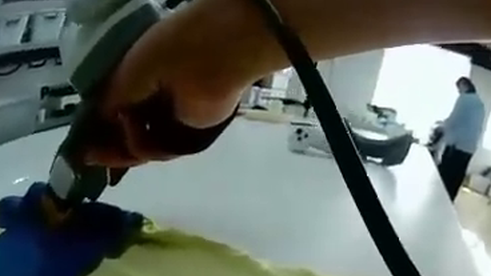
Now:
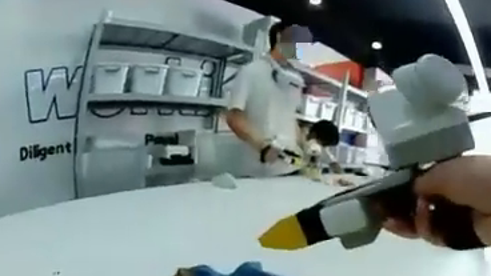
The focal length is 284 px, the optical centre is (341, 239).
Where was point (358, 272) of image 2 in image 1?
[203, 186]
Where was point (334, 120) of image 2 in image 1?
hidden
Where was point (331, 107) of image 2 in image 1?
hidden
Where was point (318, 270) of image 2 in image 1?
[149, 186]
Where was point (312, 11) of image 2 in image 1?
out of view
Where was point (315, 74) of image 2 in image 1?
hidden
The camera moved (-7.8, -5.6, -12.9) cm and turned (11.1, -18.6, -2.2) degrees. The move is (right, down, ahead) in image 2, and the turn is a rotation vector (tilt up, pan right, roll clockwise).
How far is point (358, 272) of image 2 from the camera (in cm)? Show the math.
Same point in image 1: (203, 186)
Lens distortion: too large to triangulate
Depth by eye ≈ 45.0 cm
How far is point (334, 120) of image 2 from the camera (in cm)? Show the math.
Same point in image 1: hidden, so can't triangulate
Depth by eye ≈ 357.6 cm
